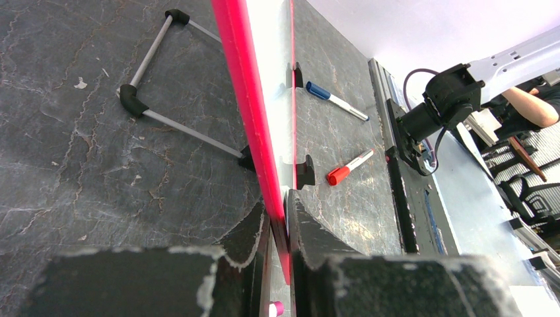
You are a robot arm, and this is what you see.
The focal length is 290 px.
Estimate how far from the lens the surface at (x=77, y=174) is. Roughly is fine. Say it as you would aloud.
One hundred sixty millimetres
Tell me: the surface at (x=60, y=241) or the surface at (x=67, y=22), which is nearer the camera?
The surface at (x=60, y=241)
What depth would a depth sensor at the camera report for the surface at (x=350, y=58)? Roughly is fine. Say it as you would aloud.
Six hundred fifty millimetres
